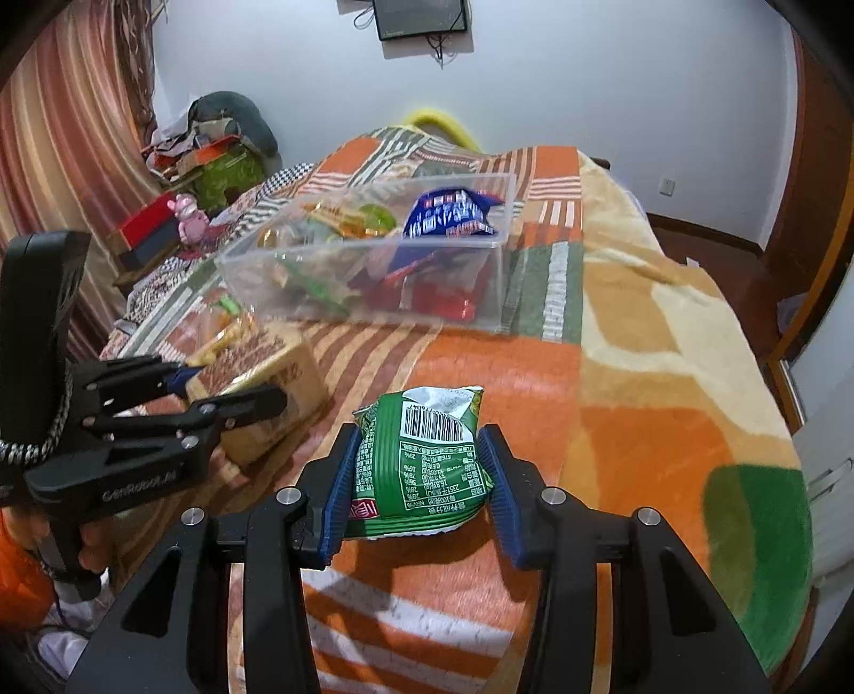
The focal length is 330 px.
Prompt: Horizontally in the photo, is the path from the pink toy to the blue snack bag near (446, 210) to the right or to the left?
Response: right

Prompt: In image coordinates, is the pink toy located right or left of the round green snack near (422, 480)?
Response: left

Prompt: Which way does the pink toy need to move relative to the camera to reach the blue snack bag near (446, 210), farther or closer?
Response: closer

Prompt: The round green snack is staying where it is; to get the blue snack bag near (446, 210) there, must it go farther from the camera or closer to it?
Response: closer

